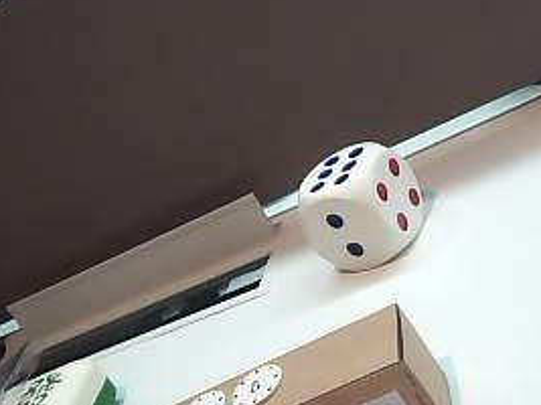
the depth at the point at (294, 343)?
75.6 centimetres.
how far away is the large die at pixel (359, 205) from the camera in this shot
74.9 centimetres.
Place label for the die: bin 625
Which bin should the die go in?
bin 625
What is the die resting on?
a white surface
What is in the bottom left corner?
a white and green block with green markings
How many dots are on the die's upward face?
six
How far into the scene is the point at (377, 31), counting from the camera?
85.1 centimetres.
